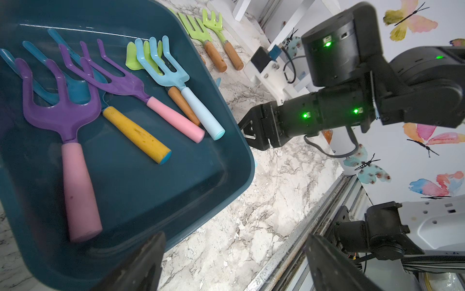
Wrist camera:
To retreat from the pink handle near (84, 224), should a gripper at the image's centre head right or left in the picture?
right
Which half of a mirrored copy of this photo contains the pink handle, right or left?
right
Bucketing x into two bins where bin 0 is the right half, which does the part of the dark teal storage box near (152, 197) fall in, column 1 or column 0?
column 1
